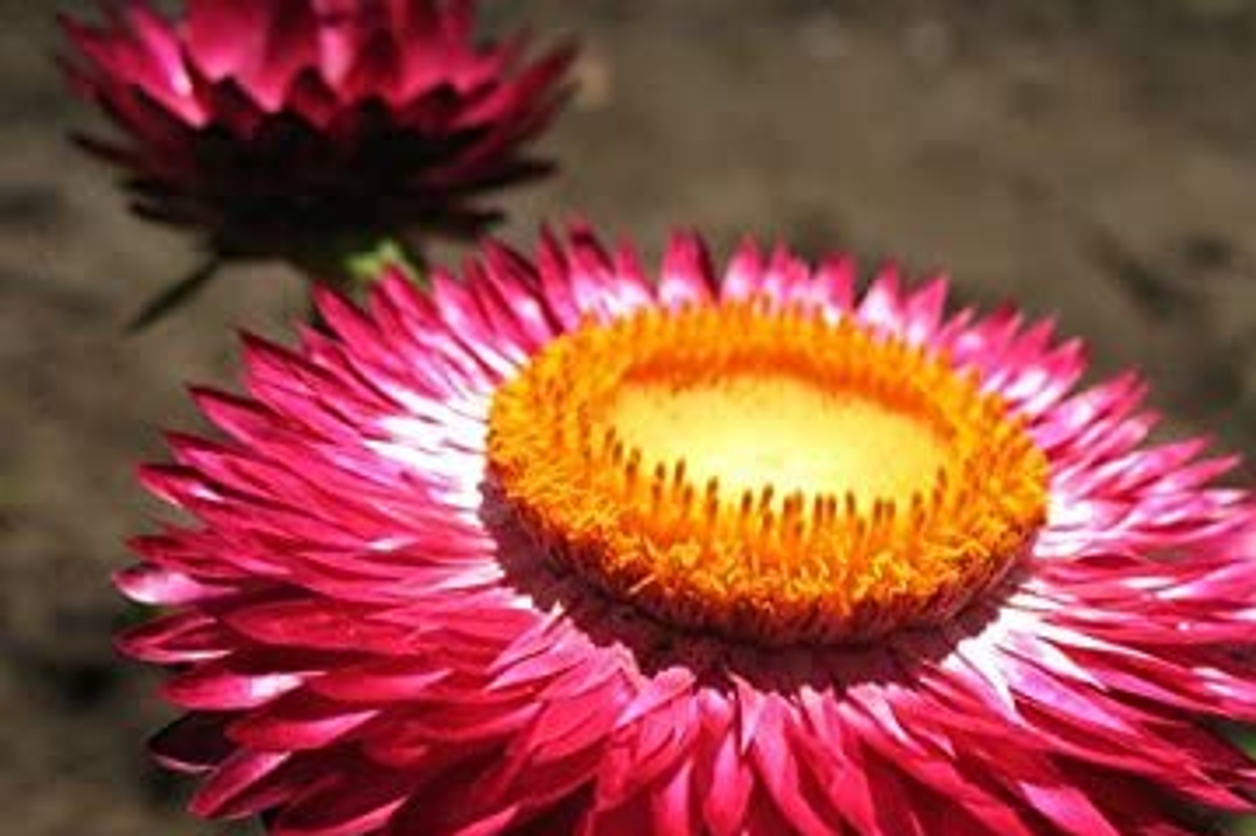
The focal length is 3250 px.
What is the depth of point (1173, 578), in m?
0.172
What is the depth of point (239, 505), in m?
0.160
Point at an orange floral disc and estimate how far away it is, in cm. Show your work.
Pixel: (767, 470)
Edge pixels: (495, 428), (1040, 512)
Span in pixels = √((1040 - 495)² + (512 - 428)²) = 551 px
Physical span ≈ 2.9 cm
Depth = focal length · physical span / span in pixels = 3250 · 2.9 / 551 = 17.1 cm
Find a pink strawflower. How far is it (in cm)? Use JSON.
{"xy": [711, 652], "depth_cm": 16.3}
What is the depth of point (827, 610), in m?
0.163
